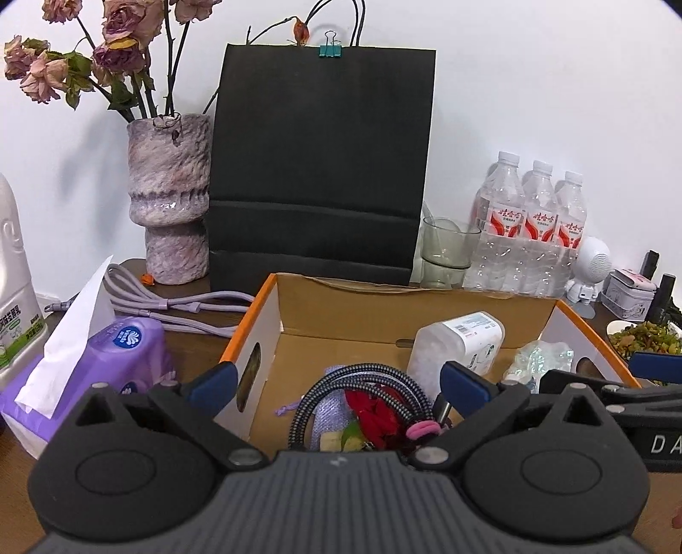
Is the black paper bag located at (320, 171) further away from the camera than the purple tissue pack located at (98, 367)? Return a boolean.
True
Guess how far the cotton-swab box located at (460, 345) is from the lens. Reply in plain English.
The cotton-swab box located at (460, 345) sits 0.241 meters from the camera.
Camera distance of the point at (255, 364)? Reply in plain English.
Seen from the camera, the point at (255, 364) lies at a depth of 0.246 meters.
